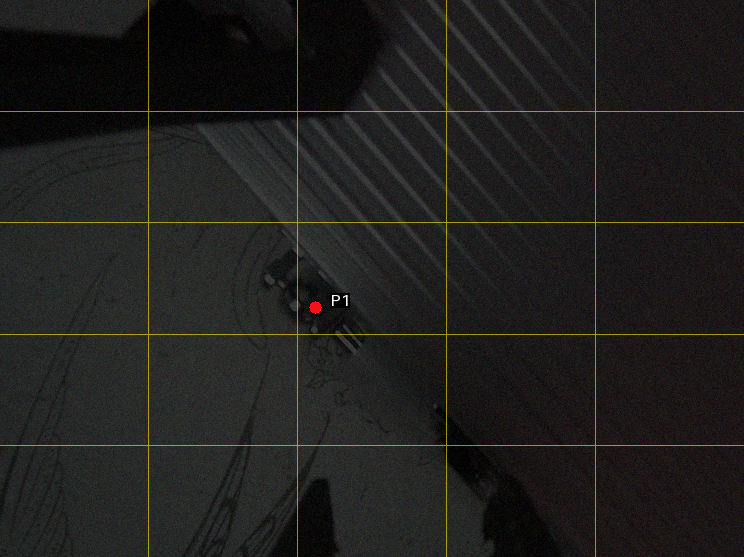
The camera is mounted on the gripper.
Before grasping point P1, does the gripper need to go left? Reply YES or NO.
YES
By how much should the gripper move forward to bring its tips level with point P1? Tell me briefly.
Estimated 6.7 cm.
